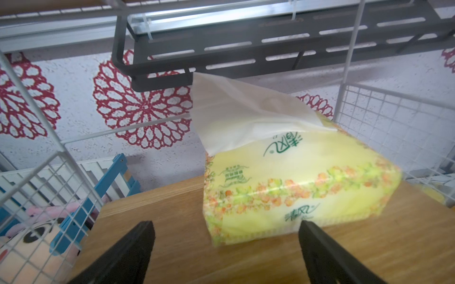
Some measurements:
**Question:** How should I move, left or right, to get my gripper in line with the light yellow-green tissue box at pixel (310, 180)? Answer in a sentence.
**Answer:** To center on the light yellow-green tissue box at pixel (310, 180), the arm must translate right.

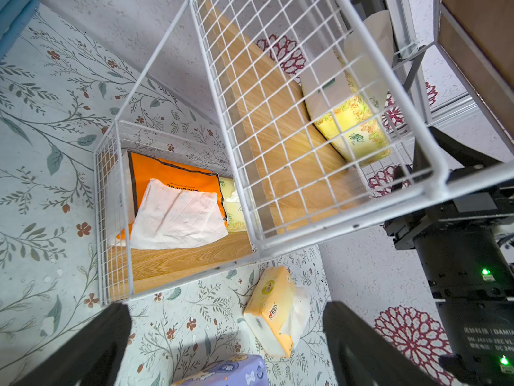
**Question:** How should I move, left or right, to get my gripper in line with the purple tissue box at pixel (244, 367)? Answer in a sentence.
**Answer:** To center on the purple tissue box at pixel (244, 367), the arm must translate right.

